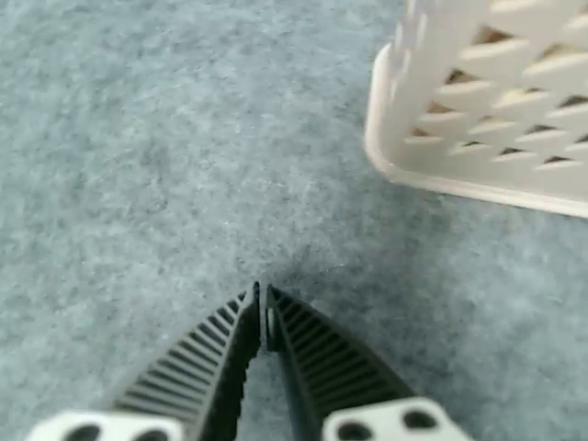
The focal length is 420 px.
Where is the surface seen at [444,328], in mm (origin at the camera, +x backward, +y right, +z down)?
(-157, 59, 41)

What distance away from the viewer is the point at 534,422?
152 millimetres

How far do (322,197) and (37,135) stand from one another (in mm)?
117

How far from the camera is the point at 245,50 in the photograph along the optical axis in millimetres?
176

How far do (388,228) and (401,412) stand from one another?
0.097 metres

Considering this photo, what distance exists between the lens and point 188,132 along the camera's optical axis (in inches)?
6.69

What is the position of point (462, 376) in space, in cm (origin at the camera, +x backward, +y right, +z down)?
(-15.4, 6.5, 5.8)

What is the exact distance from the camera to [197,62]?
17.5cm

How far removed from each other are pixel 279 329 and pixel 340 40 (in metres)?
0.127

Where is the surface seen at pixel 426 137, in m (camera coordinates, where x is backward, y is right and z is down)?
(-0.138, 0.046, -0.027)

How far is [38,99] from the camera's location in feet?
0.558

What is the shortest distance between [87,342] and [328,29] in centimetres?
15.9

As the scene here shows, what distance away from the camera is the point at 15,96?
0.558 feet

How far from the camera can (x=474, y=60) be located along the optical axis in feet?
0.322

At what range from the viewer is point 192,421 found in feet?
0.251

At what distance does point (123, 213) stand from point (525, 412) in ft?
0.555

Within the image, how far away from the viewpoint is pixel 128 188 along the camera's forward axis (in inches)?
6.53

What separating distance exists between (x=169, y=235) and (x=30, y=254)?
0.053m
